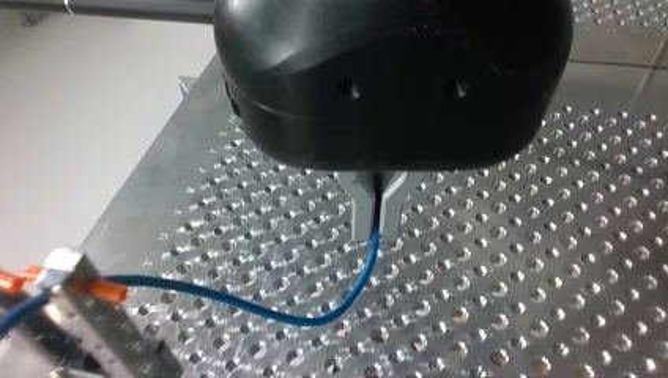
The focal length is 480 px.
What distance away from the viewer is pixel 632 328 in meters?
0.248

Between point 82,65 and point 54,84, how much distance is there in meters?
0.123

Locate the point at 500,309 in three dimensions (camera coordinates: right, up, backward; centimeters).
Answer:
(8.7, -5.7, -25.9)

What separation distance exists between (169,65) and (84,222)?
68.4 cm

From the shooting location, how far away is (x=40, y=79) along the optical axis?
1.664m

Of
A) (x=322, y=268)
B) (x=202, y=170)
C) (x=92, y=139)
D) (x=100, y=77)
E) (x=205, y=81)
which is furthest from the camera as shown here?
(x=100, y=77)

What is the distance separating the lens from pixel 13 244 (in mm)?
1220

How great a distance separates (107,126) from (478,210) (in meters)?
1.450

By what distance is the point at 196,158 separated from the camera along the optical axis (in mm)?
349

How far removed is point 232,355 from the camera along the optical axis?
0.248 m

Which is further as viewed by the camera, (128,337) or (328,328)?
(328,328)

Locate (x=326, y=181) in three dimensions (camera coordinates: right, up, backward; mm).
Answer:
(-8, 15, -324)

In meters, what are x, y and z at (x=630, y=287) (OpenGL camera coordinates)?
(0.160, -0.046, -0.263)

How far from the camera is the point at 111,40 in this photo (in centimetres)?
180.4

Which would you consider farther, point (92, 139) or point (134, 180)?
point (92, 139)

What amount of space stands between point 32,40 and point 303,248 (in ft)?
6.698

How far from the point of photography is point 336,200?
0.310m

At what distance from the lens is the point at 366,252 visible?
0.283m

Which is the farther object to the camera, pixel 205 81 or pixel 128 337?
pixel 205 81

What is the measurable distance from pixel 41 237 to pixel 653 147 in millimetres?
1334

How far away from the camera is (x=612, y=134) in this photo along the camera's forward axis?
34.7cm

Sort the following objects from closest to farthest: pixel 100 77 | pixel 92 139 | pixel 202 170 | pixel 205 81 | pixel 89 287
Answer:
pixel 89 287 < pixel 202 170 < pixel 205 81 < pixel 92 139 < pixel 100 77

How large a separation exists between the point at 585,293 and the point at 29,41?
7.076ft
